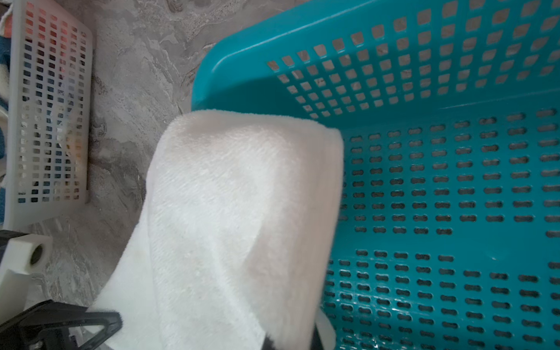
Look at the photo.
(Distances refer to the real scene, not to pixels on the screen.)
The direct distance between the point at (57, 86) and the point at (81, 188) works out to 5.8 in.
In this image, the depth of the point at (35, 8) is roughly 14.3 in.
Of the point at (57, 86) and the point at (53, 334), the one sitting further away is the point at (57, 86).
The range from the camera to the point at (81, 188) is 17.1 in.
